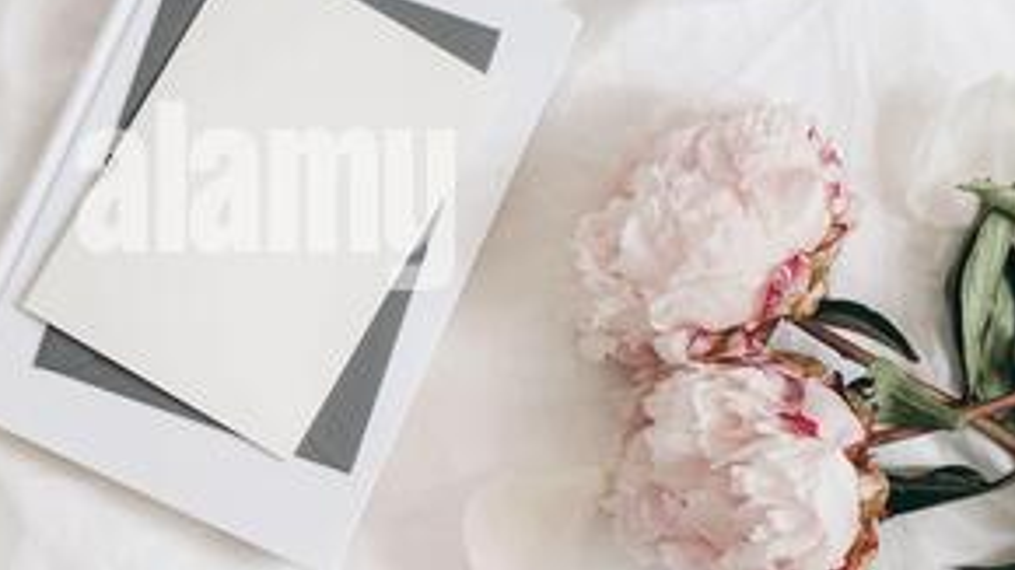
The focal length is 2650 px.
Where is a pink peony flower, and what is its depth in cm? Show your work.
Position in the image: (715, 243)
Edges: (586, 351), (827, 145)
Apparent size = sqrt((827 - 586)^2 + (351 - 145)^2) = 317 px
Physical size ≈ 10.3 cm
Depth = focal length * physical size / apparent size = 2650 * 10.3 / 317 = 86.1 cm
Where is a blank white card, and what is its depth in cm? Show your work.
Position in the image: (264, 201)
Edges: (155, 382), (376, 12)
Apparent size = sqrt((376 - 155)^2 + (382 - 12)^2) = 431 px
Physical size ≈ 14.9 cm
Depth = focal length * physical size / apparent size = 2650 * 14.9 / 431 = 91.6 cm
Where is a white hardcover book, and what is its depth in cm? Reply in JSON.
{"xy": [369, 358], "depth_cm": 91.2}
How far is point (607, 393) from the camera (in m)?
0.92
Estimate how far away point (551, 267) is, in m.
0.93
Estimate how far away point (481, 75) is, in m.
0.93
